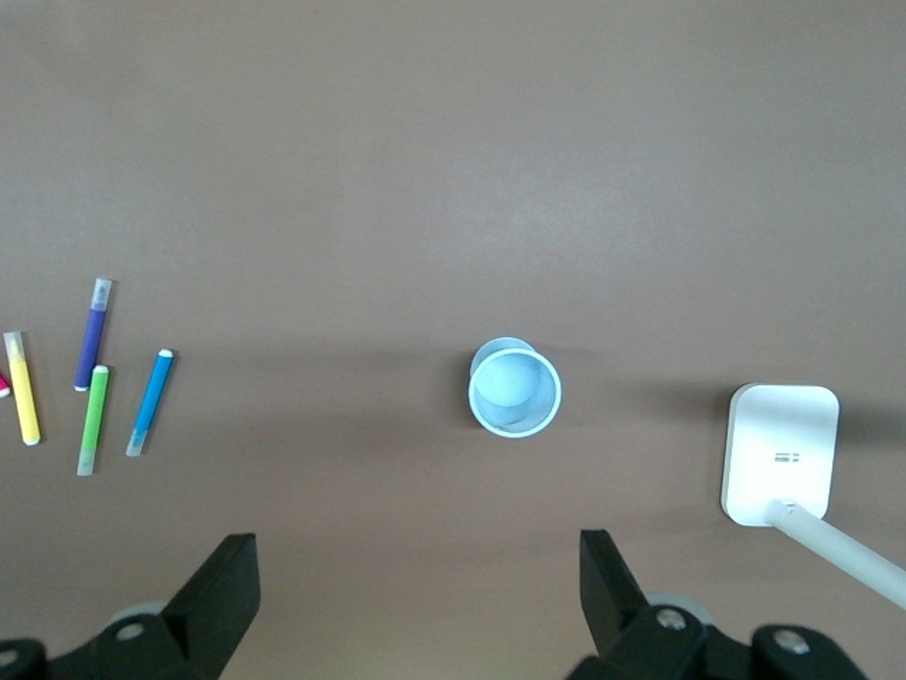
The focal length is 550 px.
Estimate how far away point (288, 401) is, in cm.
63.6
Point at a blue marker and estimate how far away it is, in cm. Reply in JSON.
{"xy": [164, 357], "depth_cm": 61.8}
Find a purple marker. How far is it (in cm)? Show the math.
Position in the image: (102, 286)
Edges: (81, 389), (104, 280)
Apparent span = √((104 - 81)² + (389 - 280)²) = 111 px
True span ≈ 12.9 cm
Depth = focal length × true span / apparent span = 550 × 12.9 / 111 = 63.9 cm
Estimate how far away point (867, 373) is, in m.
0.629
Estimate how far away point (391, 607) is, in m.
0.667
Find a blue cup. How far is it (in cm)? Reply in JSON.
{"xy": [514, 386], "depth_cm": 61.9}
